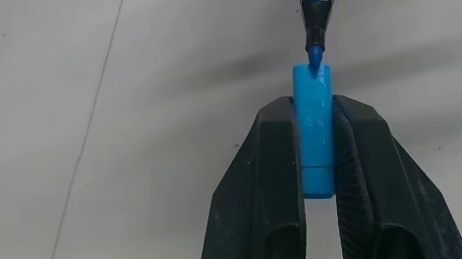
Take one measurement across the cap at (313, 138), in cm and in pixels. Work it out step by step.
Physical size ≈ 3.0 cm
Edge pixels: (312, 73), (314, 198)
Apparent size = √((314 - 312)² + (198 - 73)²) = 125 px
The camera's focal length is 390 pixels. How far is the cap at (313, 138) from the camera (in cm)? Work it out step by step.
Depth = focal length · physical size / apparent size = 390 · 3.0 / 125 = 9.4 cm
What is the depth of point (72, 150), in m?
0.248
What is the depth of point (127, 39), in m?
0.288
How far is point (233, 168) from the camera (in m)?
0.073
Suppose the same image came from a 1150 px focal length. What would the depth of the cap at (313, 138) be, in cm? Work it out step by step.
Depth = focal length · physical size / apparent size = 1150 · 3.0 / 125 = 27.6 cm
